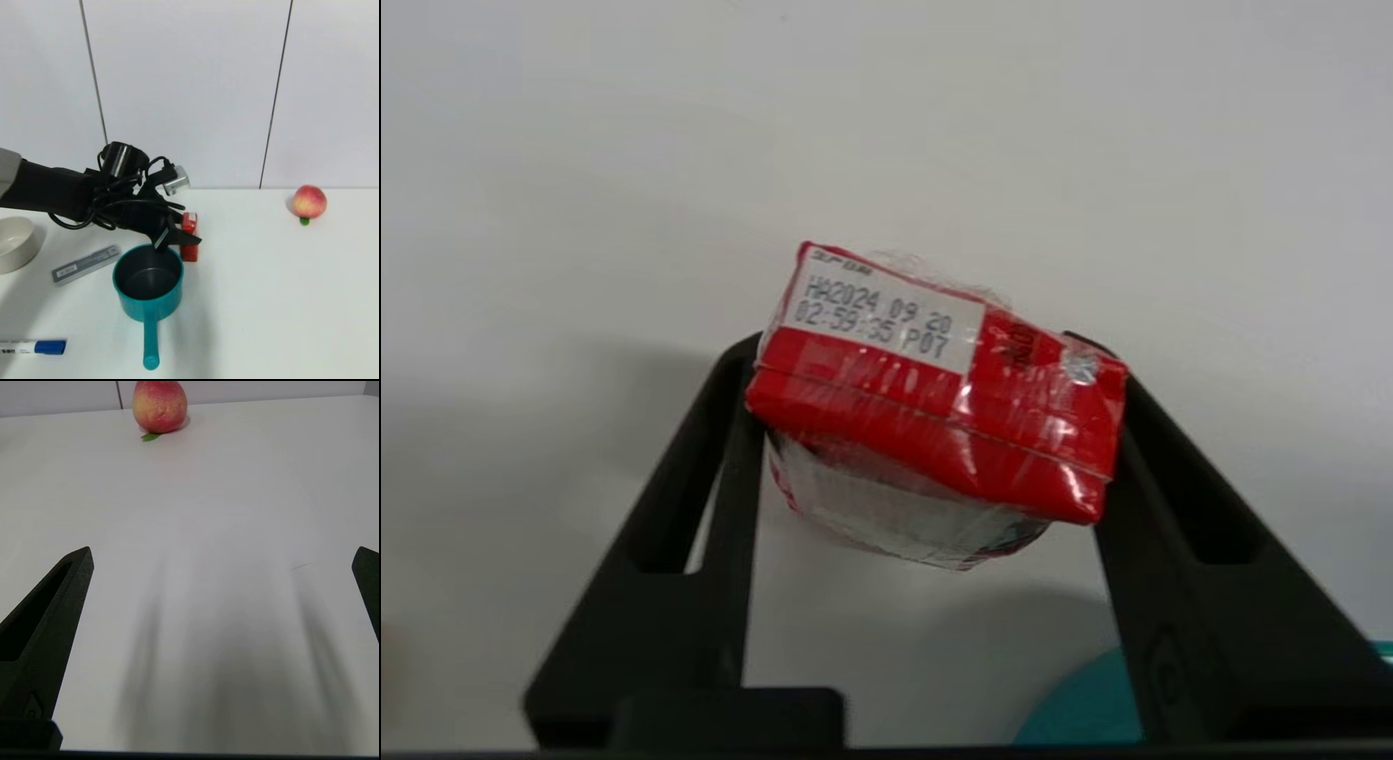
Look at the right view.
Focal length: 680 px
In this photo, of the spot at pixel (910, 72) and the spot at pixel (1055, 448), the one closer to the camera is the spot at pixel (1055, 448).
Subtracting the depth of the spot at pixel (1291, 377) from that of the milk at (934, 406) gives -9.6 cm.
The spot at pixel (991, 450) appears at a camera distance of 8.5 cm.
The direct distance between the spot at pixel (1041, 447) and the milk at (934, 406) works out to 1.4 cm.
